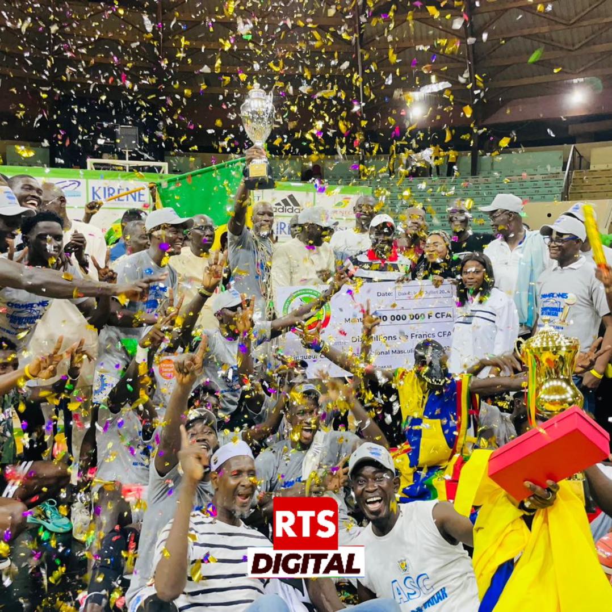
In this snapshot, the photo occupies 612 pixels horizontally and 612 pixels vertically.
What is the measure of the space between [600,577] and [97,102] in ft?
41.7

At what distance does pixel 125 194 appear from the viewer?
22.7ft

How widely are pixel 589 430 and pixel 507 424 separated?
6.31 ft

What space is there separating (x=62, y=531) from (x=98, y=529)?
0.63 meters

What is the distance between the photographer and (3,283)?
9.12ft

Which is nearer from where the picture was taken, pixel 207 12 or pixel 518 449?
pixel 518 449

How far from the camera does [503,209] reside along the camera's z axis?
4.65 m

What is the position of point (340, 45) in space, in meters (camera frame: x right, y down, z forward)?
(0.66, -4.94, 13.38)

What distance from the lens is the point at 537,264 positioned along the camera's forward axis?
174 inches

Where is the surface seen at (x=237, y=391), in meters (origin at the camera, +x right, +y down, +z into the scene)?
(-0.35, 0.44, 3.61)

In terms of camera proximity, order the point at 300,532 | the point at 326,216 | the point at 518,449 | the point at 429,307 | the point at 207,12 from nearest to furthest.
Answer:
the point at 518,449 → the point at 300,532 → the point at 429,307 → the point at 326,216 → the point at 207,12

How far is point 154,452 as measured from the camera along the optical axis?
2.79 m

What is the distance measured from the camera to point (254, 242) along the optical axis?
4098 mm

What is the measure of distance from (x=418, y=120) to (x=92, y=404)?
12.9m

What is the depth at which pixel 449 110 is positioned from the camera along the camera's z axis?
48.9 ft

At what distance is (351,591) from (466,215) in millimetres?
2906

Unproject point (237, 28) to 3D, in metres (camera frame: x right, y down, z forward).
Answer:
(-1.28, -5.18, 13.18)

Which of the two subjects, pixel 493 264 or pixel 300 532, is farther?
pixel 493 264

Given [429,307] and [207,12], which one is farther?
[207,12]

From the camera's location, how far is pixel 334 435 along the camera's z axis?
3418 millimetres

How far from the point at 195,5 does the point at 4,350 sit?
1086 centimetres

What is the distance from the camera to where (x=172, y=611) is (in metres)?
2.33

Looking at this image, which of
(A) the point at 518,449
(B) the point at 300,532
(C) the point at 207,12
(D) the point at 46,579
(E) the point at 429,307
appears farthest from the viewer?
(C) the point at 207,12
